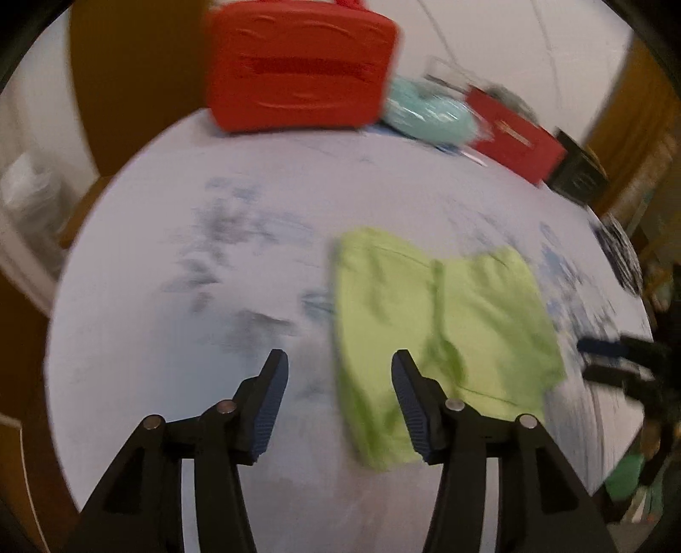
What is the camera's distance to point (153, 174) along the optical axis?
0.271 m

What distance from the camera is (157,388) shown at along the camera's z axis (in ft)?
0.518

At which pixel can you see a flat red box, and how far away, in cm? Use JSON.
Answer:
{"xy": [517, 138], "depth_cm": 41.1}

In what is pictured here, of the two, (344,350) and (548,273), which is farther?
(548,273)

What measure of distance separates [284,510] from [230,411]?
0.130 m

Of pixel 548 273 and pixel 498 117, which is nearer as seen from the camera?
pixel 548 273

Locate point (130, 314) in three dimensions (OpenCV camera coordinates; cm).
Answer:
(-18.7, 2.2, 18.0)

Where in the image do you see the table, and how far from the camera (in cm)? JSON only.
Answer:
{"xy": [213, 238], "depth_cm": 23.5}

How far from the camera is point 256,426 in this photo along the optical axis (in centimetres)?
7.3

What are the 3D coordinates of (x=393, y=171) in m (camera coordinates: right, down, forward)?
(0.080, -0.172, 0.345)

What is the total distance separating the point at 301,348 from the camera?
198 mm

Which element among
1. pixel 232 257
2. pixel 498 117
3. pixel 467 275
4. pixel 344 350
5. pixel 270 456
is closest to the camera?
pixel 270 456

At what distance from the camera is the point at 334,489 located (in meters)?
0.148

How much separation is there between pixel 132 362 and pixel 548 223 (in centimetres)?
67.1

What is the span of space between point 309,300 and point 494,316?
0.194 m

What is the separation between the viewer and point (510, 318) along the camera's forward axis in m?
0.245

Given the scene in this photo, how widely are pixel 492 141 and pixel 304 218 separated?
0.503 meters

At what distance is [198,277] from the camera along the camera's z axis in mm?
212

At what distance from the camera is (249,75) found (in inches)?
9.74

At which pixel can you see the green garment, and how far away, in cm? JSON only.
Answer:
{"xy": [434, 323], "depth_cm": 22.5}
